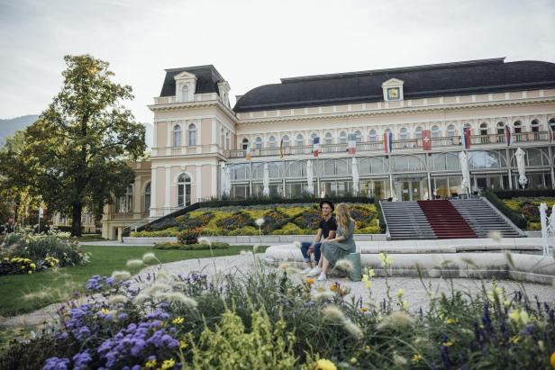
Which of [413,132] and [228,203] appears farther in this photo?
[413,132]

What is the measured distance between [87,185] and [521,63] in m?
47.4

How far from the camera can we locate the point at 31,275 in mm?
9070

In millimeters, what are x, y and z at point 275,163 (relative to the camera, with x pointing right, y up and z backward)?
(-227, 2175, -35219)

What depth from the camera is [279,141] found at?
4103 cm

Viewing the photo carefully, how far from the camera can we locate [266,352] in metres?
2.20

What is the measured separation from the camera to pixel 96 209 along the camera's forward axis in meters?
32.3

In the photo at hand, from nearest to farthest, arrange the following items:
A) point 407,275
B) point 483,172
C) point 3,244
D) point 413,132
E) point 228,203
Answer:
1. point 407,275
2. point 3,244
3. point 228,203
4. point 483,172
5. point 413,132

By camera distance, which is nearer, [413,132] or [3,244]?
[3,244]

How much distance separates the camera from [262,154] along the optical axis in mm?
37969

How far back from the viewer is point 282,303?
11.4 feet

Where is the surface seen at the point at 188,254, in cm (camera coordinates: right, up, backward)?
(-352, -275, -1390)

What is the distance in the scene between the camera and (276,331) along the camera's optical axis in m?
2.39

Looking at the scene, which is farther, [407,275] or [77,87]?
[77,87]

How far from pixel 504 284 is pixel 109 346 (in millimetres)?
6907

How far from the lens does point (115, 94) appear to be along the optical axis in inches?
1297

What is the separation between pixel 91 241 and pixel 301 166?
19477mm

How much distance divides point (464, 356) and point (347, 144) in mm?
33658

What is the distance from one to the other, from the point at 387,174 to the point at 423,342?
106 ft

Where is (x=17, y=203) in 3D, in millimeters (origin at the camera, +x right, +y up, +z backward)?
(-29114, -2018, -39219)

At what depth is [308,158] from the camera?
34.8m

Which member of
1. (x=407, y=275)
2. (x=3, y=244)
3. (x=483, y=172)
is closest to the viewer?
(x=407, y=275)

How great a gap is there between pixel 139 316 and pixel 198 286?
87cm
